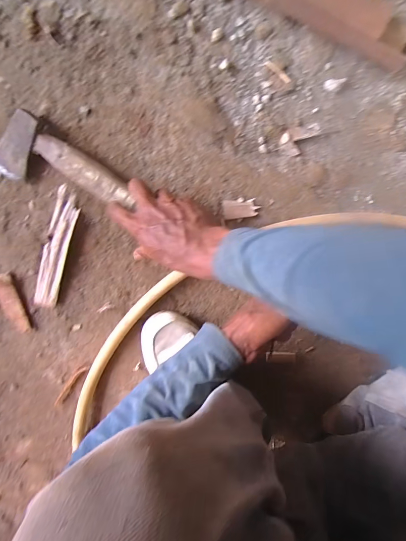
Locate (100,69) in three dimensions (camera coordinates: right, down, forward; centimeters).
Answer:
(-14.2, -27.7, 42.1)

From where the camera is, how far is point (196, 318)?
1.621ft

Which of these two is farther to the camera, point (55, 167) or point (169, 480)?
point (55, 167)

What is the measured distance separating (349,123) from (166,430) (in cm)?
49.0

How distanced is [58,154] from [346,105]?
0.42 metres

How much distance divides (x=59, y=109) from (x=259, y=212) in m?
0.32

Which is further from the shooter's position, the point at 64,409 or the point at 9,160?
the point at 64,409

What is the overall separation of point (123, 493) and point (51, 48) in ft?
1.66

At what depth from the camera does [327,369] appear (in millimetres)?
527

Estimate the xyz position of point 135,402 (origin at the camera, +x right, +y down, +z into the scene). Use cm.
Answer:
(-7.5, 14.7, 35.0)

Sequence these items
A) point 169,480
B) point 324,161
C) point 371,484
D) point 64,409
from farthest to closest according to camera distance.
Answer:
point 64,409 > point 324,161 > point 371,484 > point 169,480

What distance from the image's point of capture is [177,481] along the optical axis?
0.13 m

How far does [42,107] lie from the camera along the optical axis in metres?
0.42

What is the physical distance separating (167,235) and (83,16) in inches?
12.70

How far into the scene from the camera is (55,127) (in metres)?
0.43

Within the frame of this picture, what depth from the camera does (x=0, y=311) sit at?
1.576ft

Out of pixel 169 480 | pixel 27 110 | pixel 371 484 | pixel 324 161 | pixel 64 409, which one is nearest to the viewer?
pixel 169 480

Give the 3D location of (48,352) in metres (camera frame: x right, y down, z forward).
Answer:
(-0.246, 0.129, 0.499)

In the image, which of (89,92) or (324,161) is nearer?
(89,92)

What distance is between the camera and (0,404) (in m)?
0.53

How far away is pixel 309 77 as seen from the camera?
0.45m

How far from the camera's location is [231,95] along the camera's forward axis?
454 millimetres

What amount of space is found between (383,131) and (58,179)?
48.8 cm
